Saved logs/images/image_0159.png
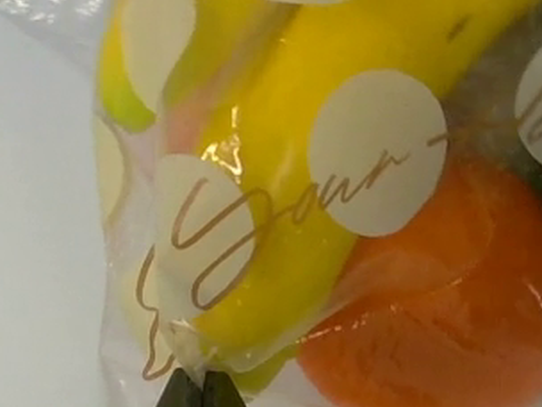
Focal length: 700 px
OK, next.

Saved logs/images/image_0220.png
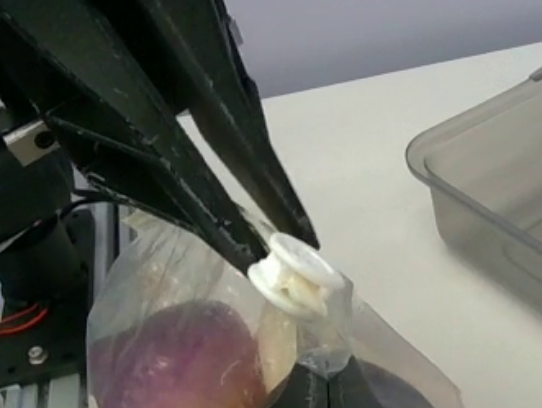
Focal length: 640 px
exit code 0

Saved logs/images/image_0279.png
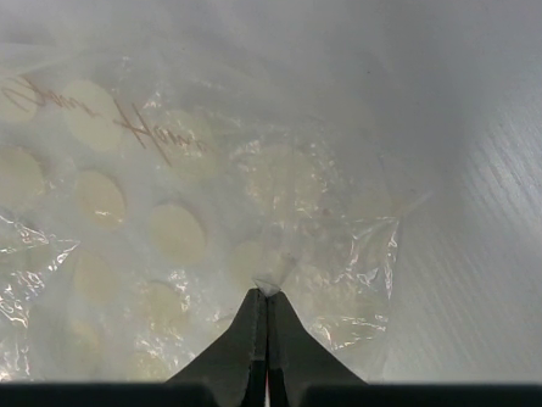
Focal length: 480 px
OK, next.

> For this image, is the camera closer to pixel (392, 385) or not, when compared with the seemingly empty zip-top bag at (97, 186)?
yep
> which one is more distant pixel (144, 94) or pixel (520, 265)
pixel (144, 94)
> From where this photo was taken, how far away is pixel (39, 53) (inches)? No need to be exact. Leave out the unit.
8
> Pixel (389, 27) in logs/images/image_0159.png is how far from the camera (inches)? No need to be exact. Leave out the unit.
5
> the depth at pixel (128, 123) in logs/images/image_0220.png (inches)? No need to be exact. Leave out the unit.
6
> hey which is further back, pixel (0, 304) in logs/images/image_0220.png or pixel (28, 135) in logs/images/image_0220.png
pixel (0, 304) in logs/images/image_0220.png
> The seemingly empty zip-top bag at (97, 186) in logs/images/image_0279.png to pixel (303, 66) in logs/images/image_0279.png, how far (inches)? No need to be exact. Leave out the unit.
4
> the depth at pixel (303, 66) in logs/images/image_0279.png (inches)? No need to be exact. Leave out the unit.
7
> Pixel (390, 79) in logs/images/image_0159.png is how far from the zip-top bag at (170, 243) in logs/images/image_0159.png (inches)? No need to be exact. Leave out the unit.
2
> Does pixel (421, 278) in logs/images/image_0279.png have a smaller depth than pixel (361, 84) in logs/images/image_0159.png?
nope
